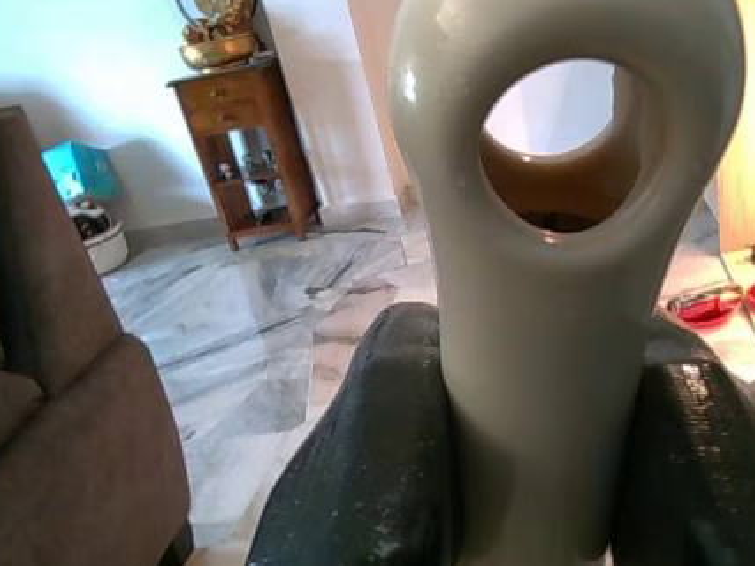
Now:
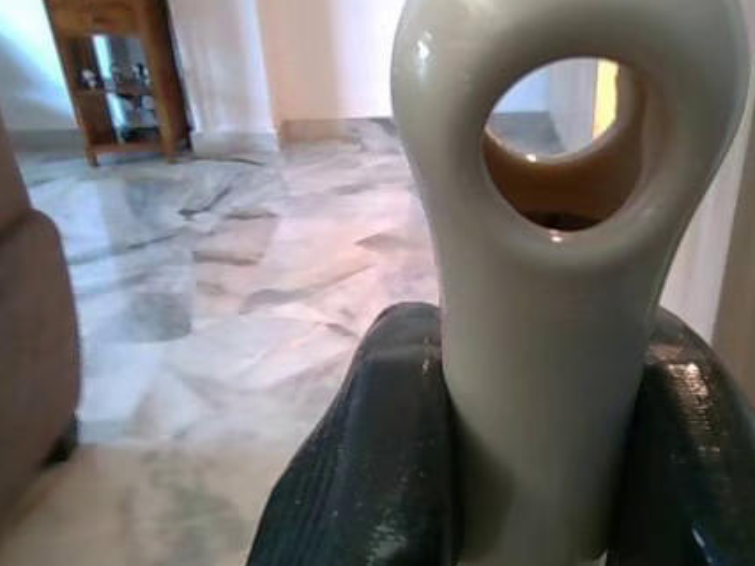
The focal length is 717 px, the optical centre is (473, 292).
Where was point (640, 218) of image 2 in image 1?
on the gripper
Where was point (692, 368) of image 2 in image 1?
on the gripper
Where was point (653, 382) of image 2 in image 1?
on the gripper
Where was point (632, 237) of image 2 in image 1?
on the gripper
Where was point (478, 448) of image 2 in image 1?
on the gripper
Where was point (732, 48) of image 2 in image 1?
on the gripper
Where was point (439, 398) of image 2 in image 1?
on the gripper
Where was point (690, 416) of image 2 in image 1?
on the gripper
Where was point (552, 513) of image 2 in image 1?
on the gripper
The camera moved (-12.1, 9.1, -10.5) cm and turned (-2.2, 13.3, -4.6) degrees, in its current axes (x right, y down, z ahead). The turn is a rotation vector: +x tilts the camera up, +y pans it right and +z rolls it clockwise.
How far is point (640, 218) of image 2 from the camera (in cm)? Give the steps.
Same point in image 1: it moves with the camera, so can't triangulate
Depth by eye: about 6.1 cm
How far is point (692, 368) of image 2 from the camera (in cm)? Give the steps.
Same point in image 1: it moves with the camera, so can't triangulate
Depth by eye: about 7.3 cm
